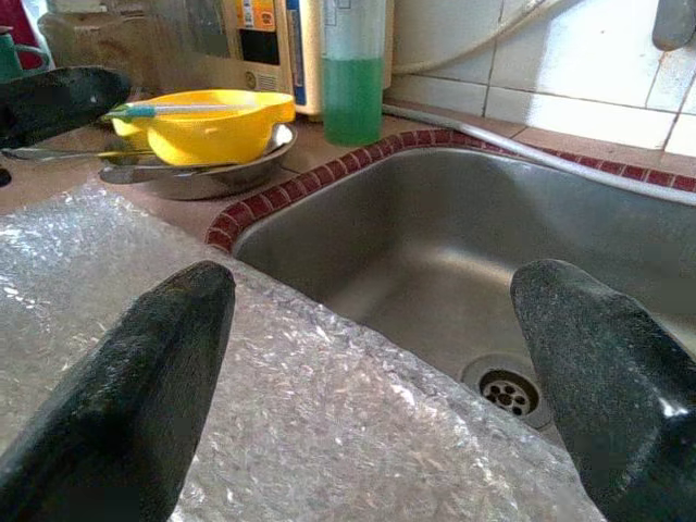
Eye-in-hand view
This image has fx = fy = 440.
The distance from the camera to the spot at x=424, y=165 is 48.4 centimetres.
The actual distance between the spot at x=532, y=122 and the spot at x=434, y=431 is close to 45.1 centimetres.
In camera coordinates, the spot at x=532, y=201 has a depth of 44.8 centimetres.
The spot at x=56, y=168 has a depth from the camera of 41.2 centimetres.
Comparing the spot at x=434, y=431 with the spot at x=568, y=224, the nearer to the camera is the spot at x=434, y=431.
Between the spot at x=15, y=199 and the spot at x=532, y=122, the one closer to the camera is the spot at x=15, y=199.
